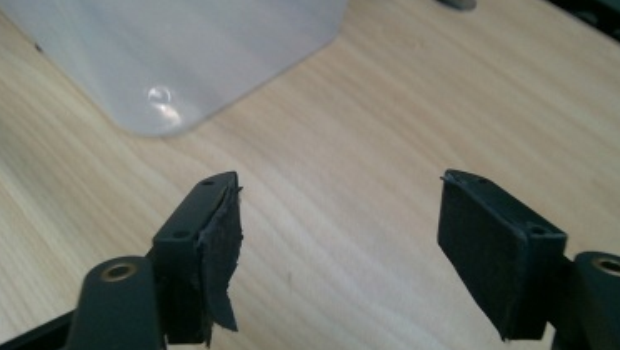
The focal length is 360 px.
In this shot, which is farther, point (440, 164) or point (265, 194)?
point (440, 164)

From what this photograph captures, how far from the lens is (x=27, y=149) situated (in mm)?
179

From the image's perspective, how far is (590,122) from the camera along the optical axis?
0.27m

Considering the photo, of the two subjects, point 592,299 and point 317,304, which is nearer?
point 592,299

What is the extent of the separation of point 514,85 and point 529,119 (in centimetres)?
3.3

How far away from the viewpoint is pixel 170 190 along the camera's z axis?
181 mm

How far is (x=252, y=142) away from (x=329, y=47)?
102 millimetres

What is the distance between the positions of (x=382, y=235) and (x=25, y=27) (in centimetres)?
23.8

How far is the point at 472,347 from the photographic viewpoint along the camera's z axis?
16.9 cm

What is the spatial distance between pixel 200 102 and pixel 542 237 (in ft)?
0.57

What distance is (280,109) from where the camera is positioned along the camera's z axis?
0.22 m

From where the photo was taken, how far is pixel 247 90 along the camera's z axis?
0.22 m

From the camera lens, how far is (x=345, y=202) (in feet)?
0.64

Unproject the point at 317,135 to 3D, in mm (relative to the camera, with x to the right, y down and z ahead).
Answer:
(4, -23, 215)

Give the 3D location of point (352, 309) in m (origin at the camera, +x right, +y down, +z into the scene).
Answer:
(0.020, 0.062, 0.168)

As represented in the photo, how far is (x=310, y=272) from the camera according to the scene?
173 mm

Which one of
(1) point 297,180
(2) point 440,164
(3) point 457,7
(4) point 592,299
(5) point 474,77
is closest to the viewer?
(4) point 592,299

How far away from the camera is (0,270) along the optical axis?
15.0 cm

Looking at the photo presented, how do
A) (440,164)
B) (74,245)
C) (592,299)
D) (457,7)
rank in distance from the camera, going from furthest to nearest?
(457,7) > (440,164) > (74,245) > (592,299)

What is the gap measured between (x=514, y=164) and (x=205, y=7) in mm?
204

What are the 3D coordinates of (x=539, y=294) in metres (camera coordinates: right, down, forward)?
(0.044, 0.023, 0.070)

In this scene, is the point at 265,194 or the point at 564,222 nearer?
the point at 265,194

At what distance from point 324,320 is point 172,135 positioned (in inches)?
4.87
